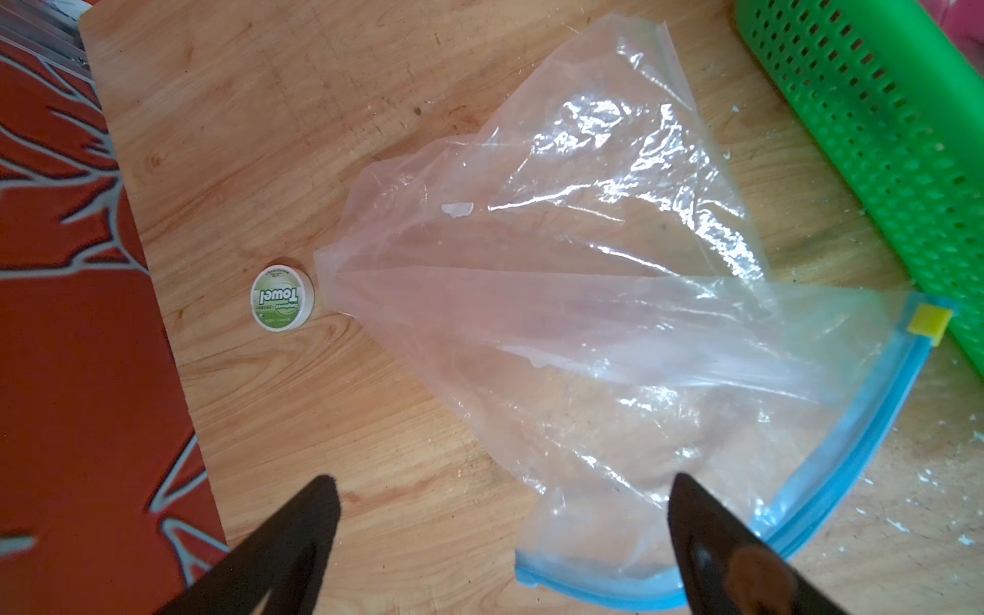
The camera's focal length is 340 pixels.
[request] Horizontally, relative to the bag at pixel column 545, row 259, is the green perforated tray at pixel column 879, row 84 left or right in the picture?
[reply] right
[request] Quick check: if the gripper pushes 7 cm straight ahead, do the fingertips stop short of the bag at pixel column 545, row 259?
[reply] yep
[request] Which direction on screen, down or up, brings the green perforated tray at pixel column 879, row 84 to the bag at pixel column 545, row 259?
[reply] down
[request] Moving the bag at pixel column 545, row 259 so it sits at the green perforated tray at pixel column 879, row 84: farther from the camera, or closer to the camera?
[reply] closer
